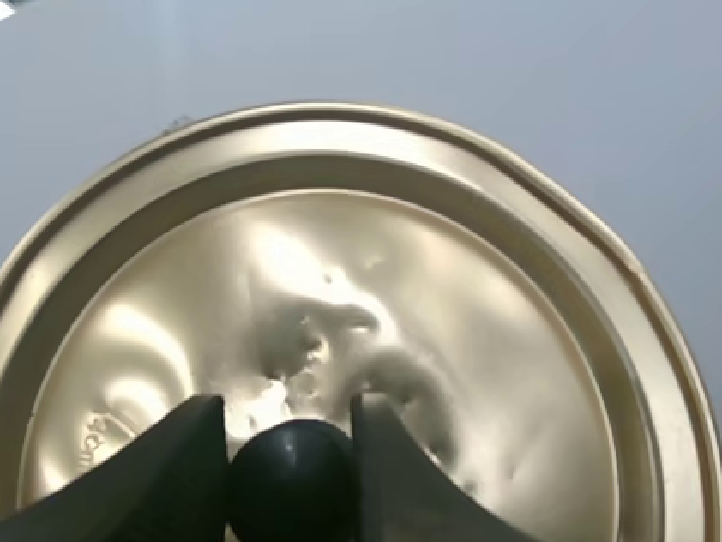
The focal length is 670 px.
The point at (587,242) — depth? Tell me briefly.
The depth is 142mm.

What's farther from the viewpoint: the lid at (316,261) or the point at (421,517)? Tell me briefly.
The lid at (316,261) is farther.

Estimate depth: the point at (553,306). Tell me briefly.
144mm, roughly.

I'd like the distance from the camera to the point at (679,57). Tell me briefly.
Estimated at 222mm.

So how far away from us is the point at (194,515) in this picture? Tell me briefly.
Depth: 103mm.

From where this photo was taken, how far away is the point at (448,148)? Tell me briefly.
About 145mm.

